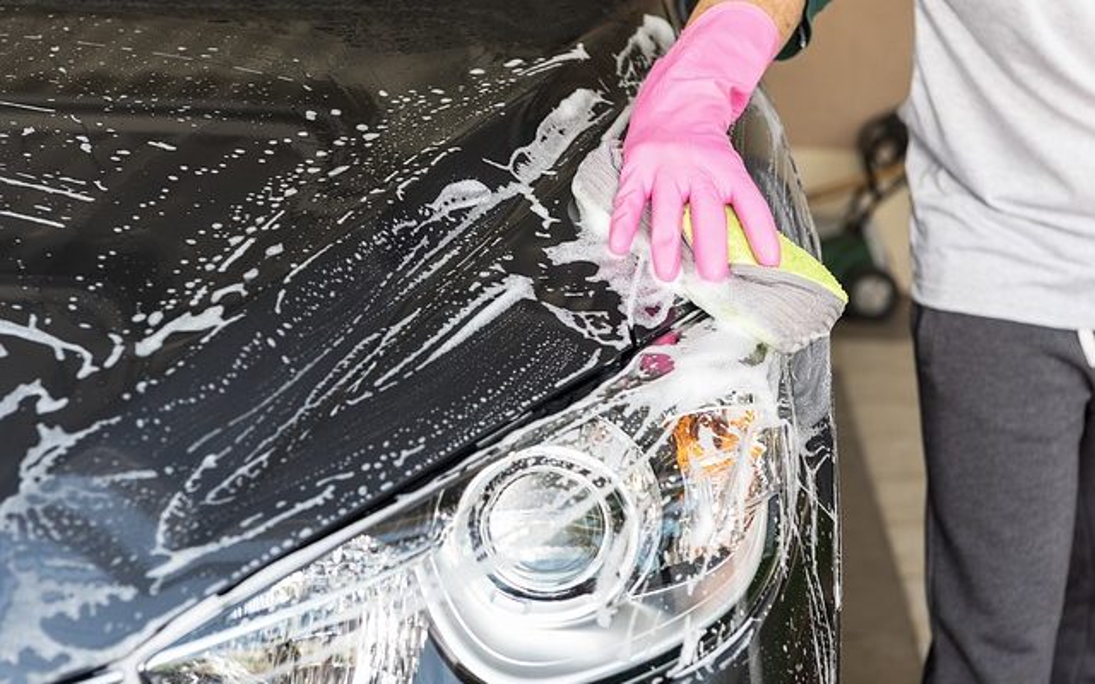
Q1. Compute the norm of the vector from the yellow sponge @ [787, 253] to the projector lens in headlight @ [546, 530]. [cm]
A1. 26.4 cm

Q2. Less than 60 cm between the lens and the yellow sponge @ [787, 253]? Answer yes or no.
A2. no

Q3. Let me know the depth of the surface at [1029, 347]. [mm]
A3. 1478 mm

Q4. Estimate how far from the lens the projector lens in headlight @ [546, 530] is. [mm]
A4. 1189 mm

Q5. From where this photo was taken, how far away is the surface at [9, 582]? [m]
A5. 1.115 m

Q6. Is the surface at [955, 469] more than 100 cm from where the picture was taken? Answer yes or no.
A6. yes

